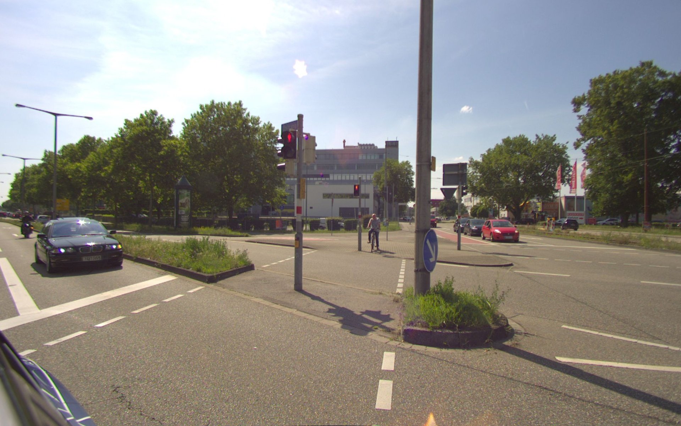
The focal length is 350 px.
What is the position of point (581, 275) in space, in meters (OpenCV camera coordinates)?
(6.81, 1.70, 9.78)

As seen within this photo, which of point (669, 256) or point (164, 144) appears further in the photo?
point (164, 144)

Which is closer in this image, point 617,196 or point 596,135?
point 617,196

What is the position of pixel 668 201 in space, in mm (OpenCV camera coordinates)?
(52296, -1498, 55526)

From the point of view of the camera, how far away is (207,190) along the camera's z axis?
3932cm

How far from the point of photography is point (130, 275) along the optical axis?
8967 mm

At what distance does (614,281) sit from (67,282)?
42.1ft

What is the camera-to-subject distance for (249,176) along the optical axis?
4381cm

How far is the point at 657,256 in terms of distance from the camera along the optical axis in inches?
565

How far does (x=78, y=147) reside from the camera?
198 ft

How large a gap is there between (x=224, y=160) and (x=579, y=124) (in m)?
52.2

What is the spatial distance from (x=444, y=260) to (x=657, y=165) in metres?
48.0

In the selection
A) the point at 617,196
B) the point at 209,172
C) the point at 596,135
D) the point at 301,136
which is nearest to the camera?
the point at 301,136

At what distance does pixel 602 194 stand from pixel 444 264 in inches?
2129

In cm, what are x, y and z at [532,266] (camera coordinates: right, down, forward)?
(676, 180, 1212)

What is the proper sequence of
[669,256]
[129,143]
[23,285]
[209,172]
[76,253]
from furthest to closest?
[209,172]
[129,143]
[669,256]
[76,253]
[23,285]

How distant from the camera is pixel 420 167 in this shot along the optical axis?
195 inches

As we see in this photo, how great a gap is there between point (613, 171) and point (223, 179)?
54.4 m

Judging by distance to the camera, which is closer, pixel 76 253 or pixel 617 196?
pixel 76 253

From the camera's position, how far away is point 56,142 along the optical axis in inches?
1191

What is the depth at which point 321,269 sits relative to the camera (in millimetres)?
10304

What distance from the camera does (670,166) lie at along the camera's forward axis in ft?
147

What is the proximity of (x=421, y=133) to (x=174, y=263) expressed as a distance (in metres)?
7.43
